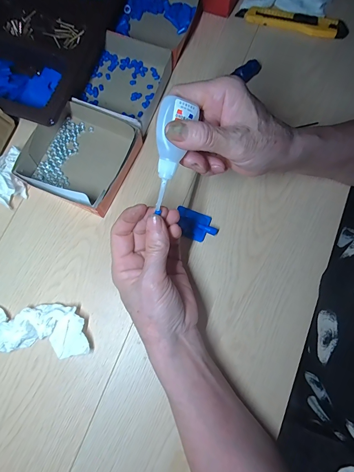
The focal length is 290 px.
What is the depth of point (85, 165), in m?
0.350
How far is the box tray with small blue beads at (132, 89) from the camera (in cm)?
39.6
